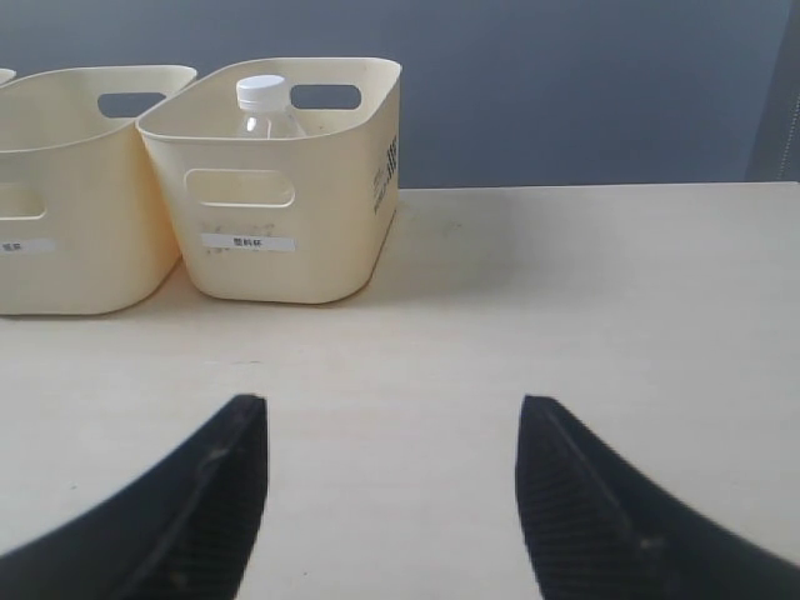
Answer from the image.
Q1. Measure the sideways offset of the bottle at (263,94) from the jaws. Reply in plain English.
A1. The left/right displacement of the bottle at (263,94) relative to the tool tip is 10 cm to the left.

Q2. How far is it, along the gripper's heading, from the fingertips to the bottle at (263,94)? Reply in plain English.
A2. Depth-wise, along the approach, the bottle at (263,94) lies in front of the fingers by 39 cm.

